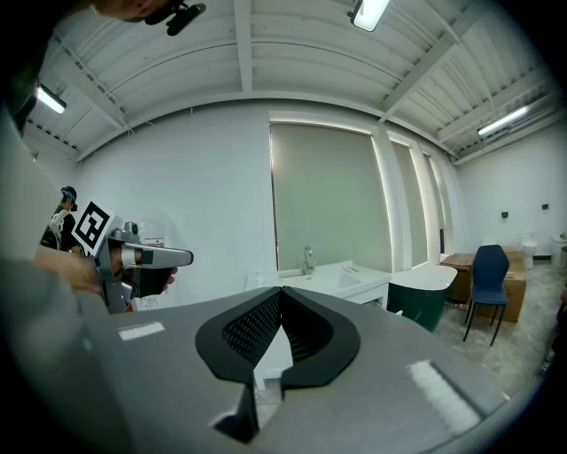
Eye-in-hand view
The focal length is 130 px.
i need the depth for the spot at <379, 165>
[A] 1.6 meters
[B] 2.6 meters
Answer: A
Guess how far the spot at <368, 118> is from the lens.
[A] 2.9 meters
[B] 5.9 meters
[C] 1.5 meters
[D] 12.0 meters
Answer: C
Please tell me the depth of the spot at <330, 271> as seen from the camera.
[A] 1.9 meters
[B] 1.1 meters
[C] 0.7 meters
[D] 0.4 meters
Answer: B
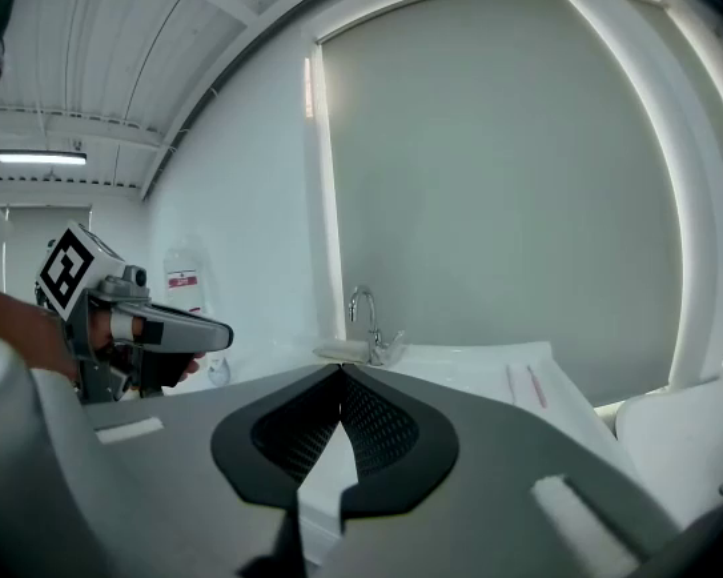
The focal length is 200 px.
i need the depth for the spot at <417, 115>
[A] 0.4 meters
[B] 0.6 meters
Answer: B
Guess how far the spot at <448, 333> is from the lens.
[A] 0.3 meters
[B] 0.2 meters
[C] 0.1 meters
[D] 0.7 meters
Answer: D
Please tell me the depth of the spot at <384, 269> as seen from the camera.
[A] 3.5 meters
[B] 0.8 meters
[C] 1.6 meters
[D] 7.5 meters
Answer: B
